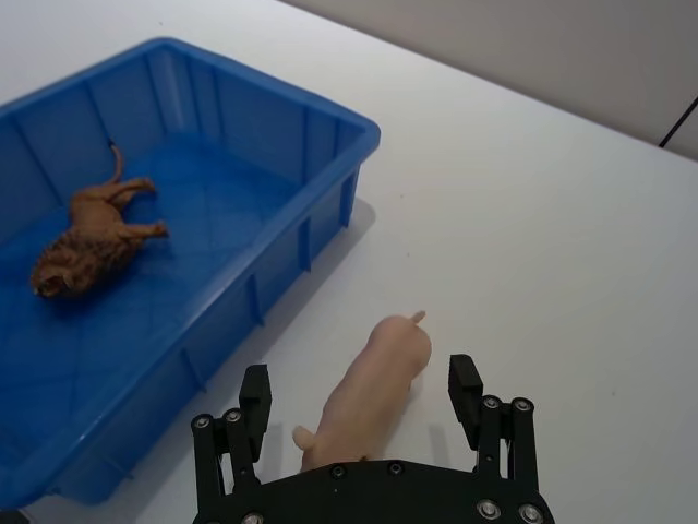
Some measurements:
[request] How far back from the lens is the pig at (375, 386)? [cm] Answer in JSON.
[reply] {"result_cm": 17.9}
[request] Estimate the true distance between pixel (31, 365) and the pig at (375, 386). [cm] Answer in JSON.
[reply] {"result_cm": 17.4}
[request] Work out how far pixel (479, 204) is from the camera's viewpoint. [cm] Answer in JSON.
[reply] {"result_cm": 33.0}
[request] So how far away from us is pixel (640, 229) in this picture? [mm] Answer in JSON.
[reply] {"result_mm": 334}
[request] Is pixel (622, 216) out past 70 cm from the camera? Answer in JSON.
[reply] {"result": false}
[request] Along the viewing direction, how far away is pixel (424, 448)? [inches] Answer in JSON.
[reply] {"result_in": 8.4}
